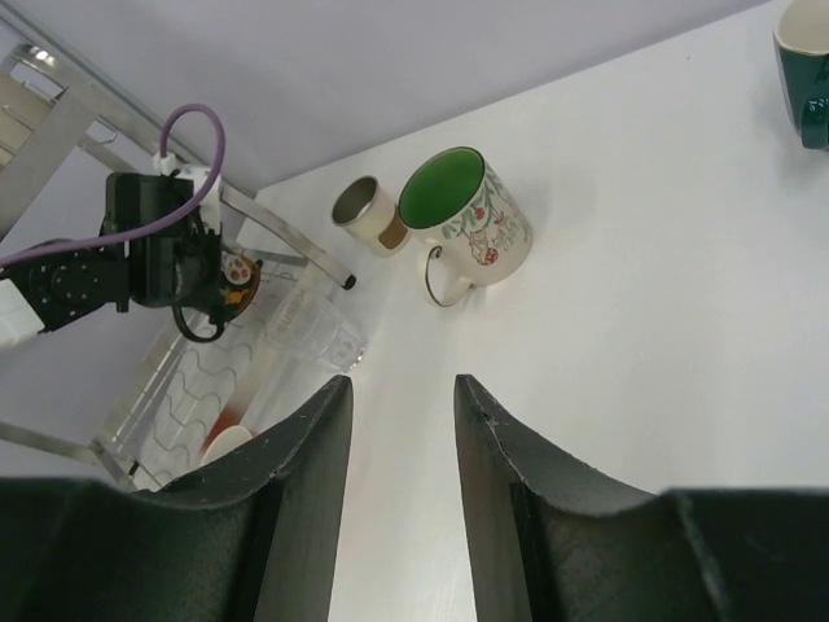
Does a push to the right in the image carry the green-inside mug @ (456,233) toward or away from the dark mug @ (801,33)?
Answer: toward
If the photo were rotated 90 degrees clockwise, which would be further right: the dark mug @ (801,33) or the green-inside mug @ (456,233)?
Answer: the dark mug
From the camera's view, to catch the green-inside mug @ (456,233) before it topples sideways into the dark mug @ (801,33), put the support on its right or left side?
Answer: right
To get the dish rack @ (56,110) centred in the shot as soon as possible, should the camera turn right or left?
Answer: left
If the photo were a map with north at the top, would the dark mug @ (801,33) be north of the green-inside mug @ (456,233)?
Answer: yes
